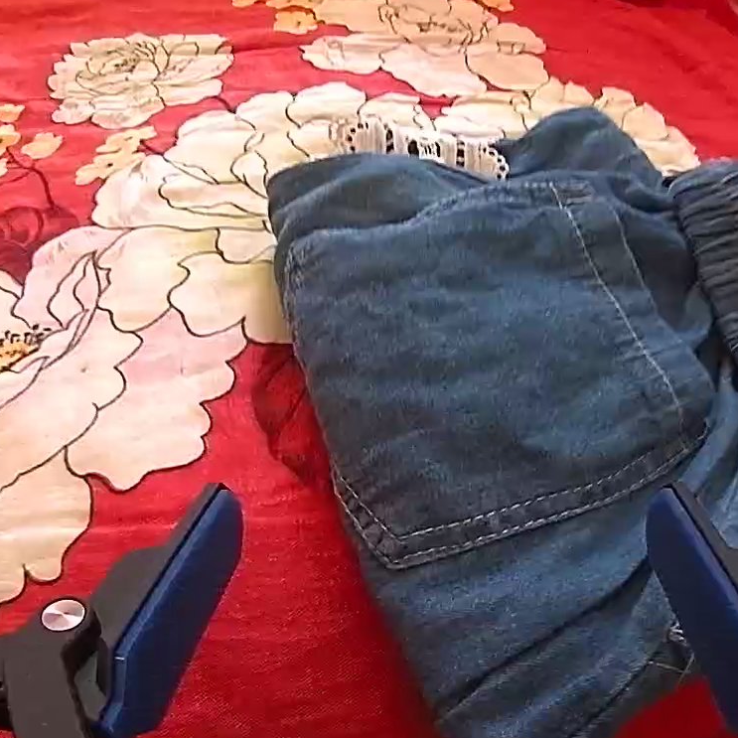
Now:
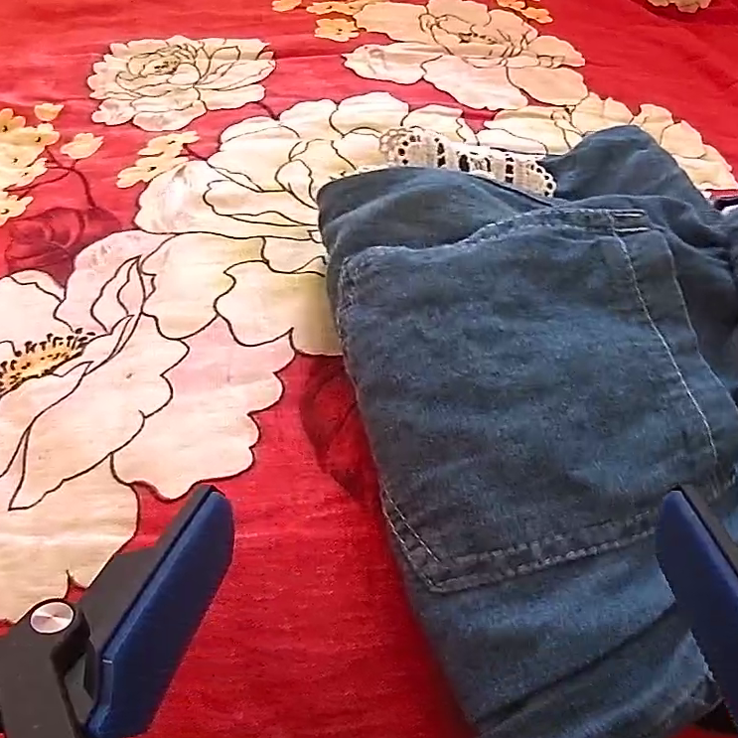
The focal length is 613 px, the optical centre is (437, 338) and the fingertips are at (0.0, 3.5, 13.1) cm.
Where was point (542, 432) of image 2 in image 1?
[493, 401]
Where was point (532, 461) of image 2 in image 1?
[483, 430]
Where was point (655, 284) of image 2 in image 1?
[604, 249]
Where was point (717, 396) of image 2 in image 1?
[677, 354]
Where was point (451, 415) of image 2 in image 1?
[399, 389]
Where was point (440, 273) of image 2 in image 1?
[384, 250]
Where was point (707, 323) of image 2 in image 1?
[663, 284]
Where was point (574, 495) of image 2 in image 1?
[530, 463]
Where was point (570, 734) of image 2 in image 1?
[526, 712]
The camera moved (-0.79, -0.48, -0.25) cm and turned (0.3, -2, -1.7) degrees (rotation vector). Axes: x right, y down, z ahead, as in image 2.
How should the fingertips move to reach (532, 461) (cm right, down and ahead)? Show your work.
Match in image 1: (483, 430)
Lens distortion: too large to triangulate
Estimated depth ≈ 14.2 cm
Right of the camera = (x - centre x) * depth / focal length = (532 - 437) * 14.2 / 613 = 2.2 cm
Down from the camera = (y - centre y) * depth / focal length = (461 - 338) * 14.2 / 613 = 2.8 cm
From the fingertips = (right, down, depth) - fingertips = (2.2, 2.8, 14.2) - (0.0, 3.5, 13.1) = (2.2, -0.7, 1.1) cm
Between the fingers? maybe
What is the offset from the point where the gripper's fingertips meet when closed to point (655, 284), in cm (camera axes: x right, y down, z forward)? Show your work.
Match in image 1: (604, 249)
Lens distortion: too large to triangulate
Estimated depth ≈ 17.0 cm
Right of the camera ≈ 6.3 cm
Down from the camera ≈ -1.6 cm
From the fingertips = (right, down, depth) - fingertips = (6.3, -1.6, 17.0) - (0.0, 3.5, 13.1) = (6.3, -5.1, 3.9) cm
Between the fingers? no
